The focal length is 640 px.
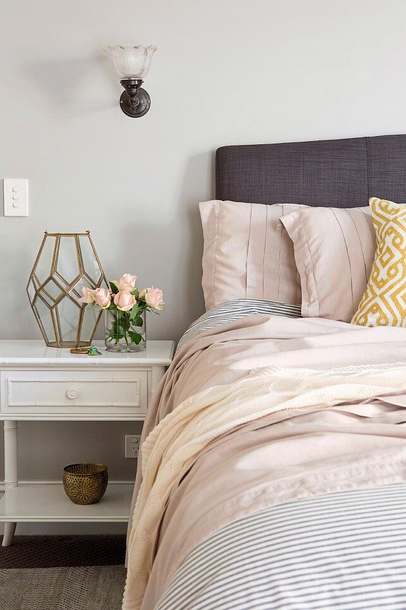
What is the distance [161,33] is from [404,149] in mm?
941

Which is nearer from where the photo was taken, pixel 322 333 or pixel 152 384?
pixel 322 333

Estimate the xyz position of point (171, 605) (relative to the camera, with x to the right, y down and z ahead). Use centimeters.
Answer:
(-3, 31, 64)

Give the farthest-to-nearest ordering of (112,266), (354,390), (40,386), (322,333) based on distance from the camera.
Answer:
(112,266), (40,386), (322,333), (354,390)

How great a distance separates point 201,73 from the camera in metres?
2.26

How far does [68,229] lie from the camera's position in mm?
2291

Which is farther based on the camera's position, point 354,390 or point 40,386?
point 40,386

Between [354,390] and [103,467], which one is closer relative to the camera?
[354,390]

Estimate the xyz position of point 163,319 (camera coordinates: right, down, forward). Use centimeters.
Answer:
(-15, 5, 235)

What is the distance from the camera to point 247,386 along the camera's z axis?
1.11 metres

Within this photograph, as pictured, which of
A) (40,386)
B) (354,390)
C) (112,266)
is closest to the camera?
(354,390)

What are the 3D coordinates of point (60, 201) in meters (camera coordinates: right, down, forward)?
(-0.51, -0.37, 2.28)

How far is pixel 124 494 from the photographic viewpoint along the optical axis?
6.98ft

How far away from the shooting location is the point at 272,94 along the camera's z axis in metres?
2.27

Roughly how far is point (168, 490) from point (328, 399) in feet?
0.98

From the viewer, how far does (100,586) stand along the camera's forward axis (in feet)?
6.23

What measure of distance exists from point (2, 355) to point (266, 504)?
1.42 meters

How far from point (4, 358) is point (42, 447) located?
0.54 meters

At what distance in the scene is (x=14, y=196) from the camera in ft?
7.44

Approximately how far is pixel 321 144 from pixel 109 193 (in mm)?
768

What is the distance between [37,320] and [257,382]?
1308 mm

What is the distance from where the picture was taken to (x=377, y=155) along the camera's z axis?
2.23 m

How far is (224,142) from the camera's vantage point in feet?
7.51
